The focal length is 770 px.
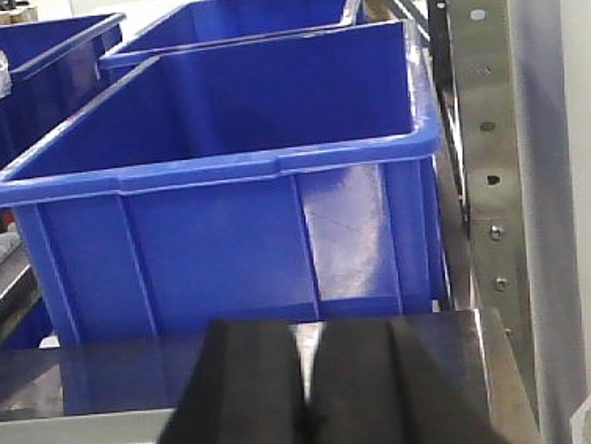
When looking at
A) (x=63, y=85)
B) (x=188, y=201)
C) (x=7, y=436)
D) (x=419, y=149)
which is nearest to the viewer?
(x=7, y=436)

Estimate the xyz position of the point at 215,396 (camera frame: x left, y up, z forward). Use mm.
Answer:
(9, -20, 93)

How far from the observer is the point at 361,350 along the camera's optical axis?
0.103 m

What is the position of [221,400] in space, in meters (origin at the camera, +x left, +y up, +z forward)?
(0.008, -0.021, 0.092)

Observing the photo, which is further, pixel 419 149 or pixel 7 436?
pixel 419 149

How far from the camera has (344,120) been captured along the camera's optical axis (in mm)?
1017

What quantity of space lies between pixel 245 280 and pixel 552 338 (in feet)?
1.404

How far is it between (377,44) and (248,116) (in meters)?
0.195

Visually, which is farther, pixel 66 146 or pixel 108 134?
pixel 108 134

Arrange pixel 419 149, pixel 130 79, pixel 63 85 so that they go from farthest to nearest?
pixel 63 85 → pixel 130 79 → pixel 419 149

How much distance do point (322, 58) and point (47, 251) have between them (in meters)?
0.494

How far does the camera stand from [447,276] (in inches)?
26.40

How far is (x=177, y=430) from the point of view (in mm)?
90

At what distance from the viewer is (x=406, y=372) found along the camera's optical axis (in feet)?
0.319

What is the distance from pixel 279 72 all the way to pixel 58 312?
479 mm

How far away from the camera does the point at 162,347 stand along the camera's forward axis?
2.042 ft

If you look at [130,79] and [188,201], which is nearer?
[188,201]

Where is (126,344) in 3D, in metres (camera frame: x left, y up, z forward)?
(0.135, -0.098, 0.638)

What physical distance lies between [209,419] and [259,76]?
0.953m

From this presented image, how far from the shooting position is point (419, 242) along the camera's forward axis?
605 millimetres

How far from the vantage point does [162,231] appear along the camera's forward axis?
0.617 metres

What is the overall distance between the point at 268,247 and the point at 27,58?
1025mm

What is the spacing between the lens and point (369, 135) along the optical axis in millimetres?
1018
